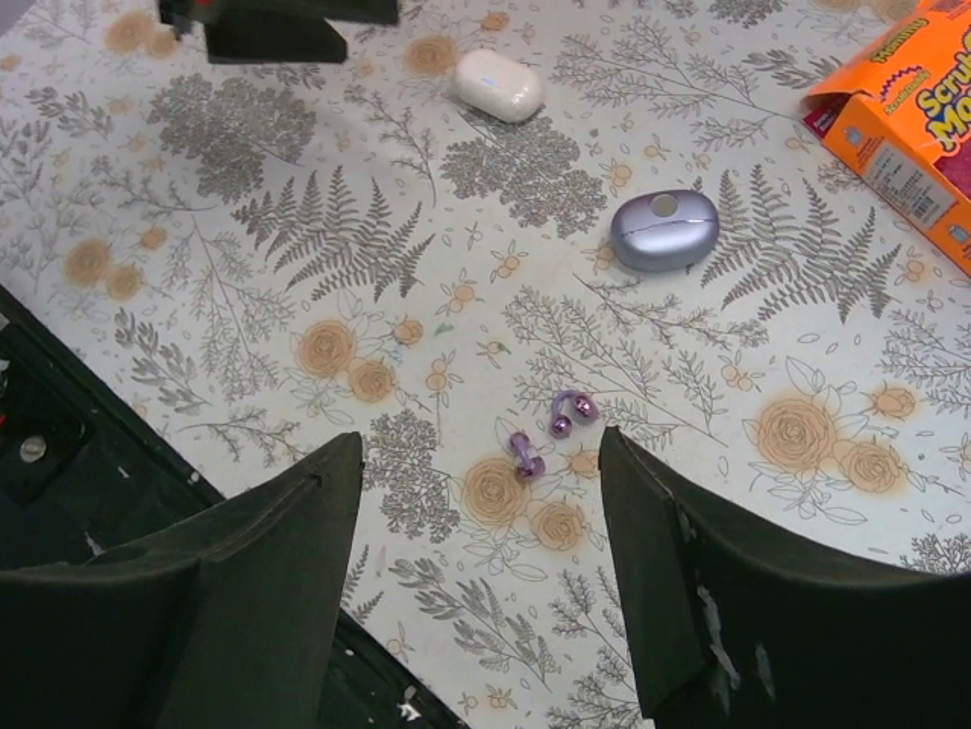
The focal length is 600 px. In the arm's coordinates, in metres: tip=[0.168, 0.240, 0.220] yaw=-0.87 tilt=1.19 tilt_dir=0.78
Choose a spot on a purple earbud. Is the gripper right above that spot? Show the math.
Purple earbud: pixel (531, 470)
Spot straight below the gripper: (550, 511)
Gap right in the image ≈ -0.008 m
Gap up in the image ≈ 0.023 m
Image right, in the arm's axes = (cos(yaw), sin(yaw)) = (cos(-0.87), sin(-0.87)) = (0.645, -0.764)
Image up, in the arm's axes = (-sin(yaw), cos(yaw)) = (0.764, 0.645)
Move = gap right · image right + gap up · image up = -0.008 · (0.645, -0.764) + 0.023 · (0.764, 0.645) = (0.012, 0.021) m
New position = tip + move = (0.168, 0.240) + (0.012, 0.021) = (0.180, 0.261) m
Length of the move = √(0.012² + 0.021²) = 0.024 m
Lined up (within 0.02 m)? 0.024 ≥ 0.02, so no
